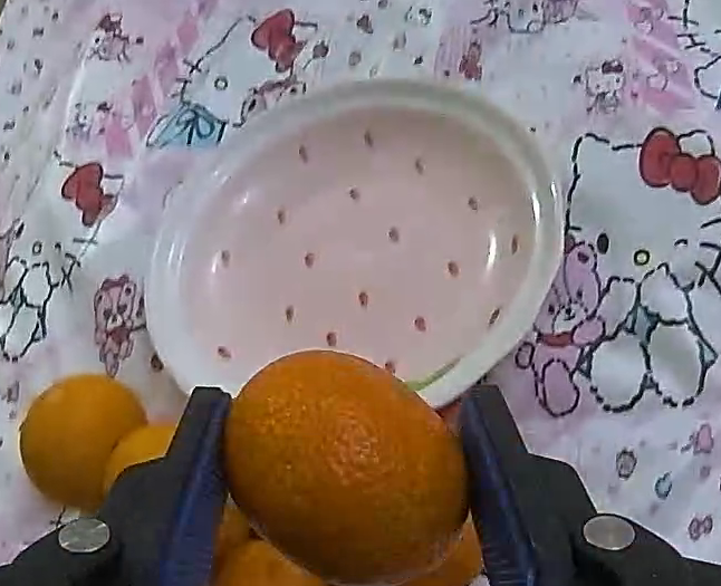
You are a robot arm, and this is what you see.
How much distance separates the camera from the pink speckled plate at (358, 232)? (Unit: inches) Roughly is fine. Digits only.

13

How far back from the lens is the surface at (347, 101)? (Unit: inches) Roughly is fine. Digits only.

14

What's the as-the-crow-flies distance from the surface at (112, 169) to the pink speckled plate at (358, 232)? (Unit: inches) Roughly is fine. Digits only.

7

